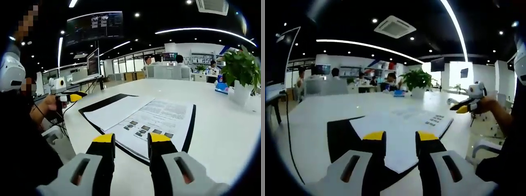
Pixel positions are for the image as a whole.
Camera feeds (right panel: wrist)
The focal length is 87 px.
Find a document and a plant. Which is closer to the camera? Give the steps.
Document: pixel (399, 124), depth ≈ 31.5 cm
Plant: pixel (416, 79), depth ≈ 82.6 cm
Depths: 31.5 < 82.6
Closer: document
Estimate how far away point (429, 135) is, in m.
0.09
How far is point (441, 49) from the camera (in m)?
3.90
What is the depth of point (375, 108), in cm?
50.0
